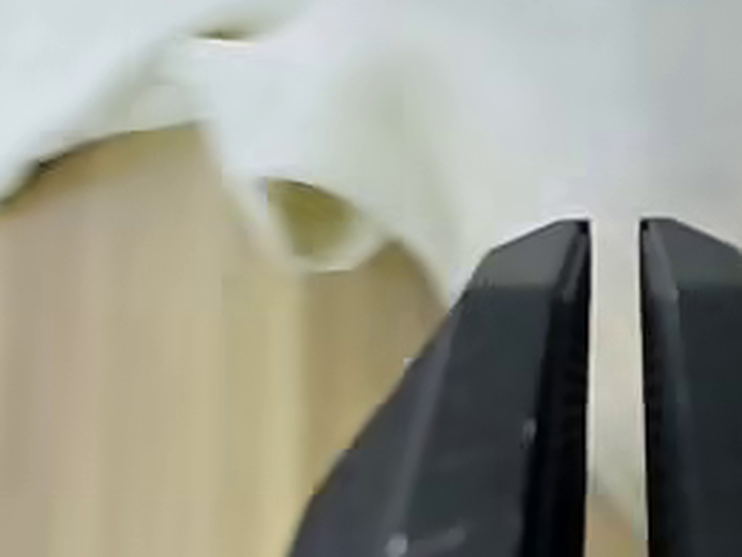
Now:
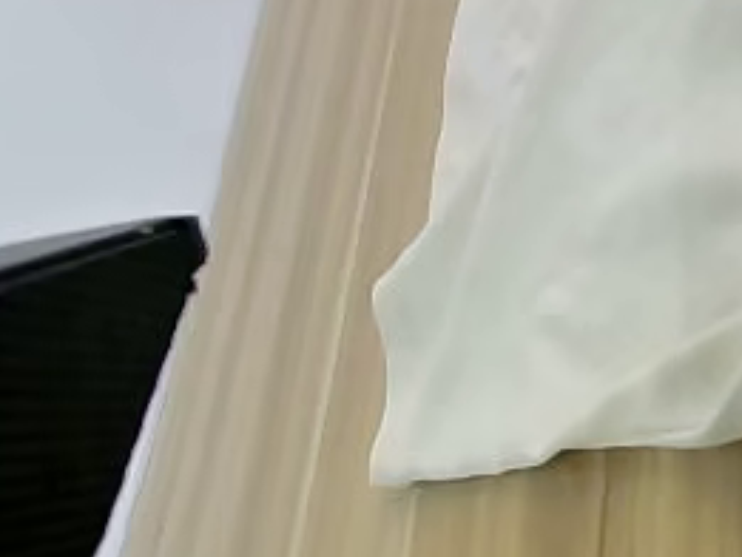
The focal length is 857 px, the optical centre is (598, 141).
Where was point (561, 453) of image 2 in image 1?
[34, 173]
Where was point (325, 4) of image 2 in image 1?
out of view
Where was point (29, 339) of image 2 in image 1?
on the gripper
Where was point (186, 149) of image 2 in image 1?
out of view
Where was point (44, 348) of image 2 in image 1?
on the gripper
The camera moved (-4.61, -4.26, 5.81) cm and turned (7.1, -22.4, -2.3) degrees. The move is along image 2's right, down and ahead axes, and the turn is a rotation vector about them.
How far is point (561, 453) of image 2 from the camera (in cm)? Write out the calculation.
Match in image 1: (34, 173)
Lens distortion: small
Corrected for the turn = (34, 173) rotated by (-7.1, 22.4, 2.3) degrees = (427, 255)
Disparity in y = 255 − 453 = -198 px
Pixels from centre = 255 − 141 = 114 px
Depth = (focal length × move down − pixels from centre × move ahead) / disparity = (857 × (-4.26) − 114 × 5.81) / (-198) = (-3650.82 − 662.34) / (-198) = -4313.16 / (-198) = 21.8 cm
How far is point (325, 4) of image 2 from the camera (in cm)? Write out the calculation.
Match in image 1: out of view, so can't triangulate
Depth ≈ 57.8 cm
